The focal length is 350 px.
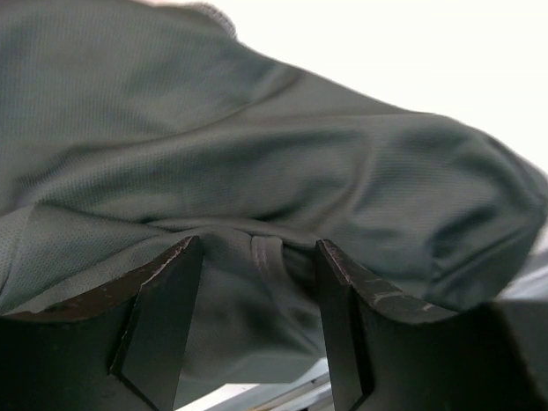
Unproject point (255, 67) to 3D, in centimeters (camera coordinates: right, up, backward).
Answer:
(-0.9, 6.5, -16.3)

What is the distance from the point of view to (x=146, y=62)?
14.7 cm

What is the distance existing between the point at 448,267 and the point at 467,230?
2.2cm

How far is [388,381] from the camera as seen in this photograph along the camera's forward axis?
63 mm

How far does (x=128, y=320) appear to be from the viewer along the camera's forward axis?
0.078 metres

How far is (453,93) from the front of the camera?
0.605ft

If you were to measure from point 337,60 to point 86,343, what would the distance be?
16.7 cm

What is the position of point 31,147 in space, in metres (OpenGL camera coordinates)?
(-0.110, 0.026, -0.153)

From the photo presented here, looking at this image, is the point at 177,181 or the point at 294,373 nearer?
the point at 177,181

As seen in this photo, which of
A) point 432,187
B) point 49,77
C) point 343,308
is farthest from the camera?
point 432,187

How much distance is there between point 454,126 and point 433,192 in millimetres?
32

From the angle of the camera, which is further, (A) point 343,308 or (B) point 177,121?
(B) point 177,121

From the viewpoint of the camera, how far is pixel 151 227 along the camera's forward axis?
0.158m

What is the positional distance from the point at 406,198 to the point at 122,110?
0.135m

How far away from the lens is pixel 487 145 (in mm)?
167

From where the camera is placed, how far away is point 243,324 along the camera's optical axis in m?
0.165

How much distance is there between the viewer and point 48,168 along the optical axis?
0.153 metres

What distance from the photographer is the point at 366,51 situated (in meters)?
0.177

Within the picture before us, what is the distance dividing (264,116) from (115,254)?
0.092 m

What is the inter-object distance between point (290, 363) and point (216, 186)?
10.1 centimetres

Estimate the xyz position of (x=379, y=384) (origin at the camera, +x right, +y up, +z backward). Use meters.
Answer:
(0.020, -0.035, -0.067)

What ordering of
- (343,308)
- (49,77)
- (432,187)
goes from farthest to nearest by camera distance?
1. (432,187)
2. (49,77)
3. (343,308)

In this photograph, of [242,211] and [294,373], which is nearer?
[242,211]
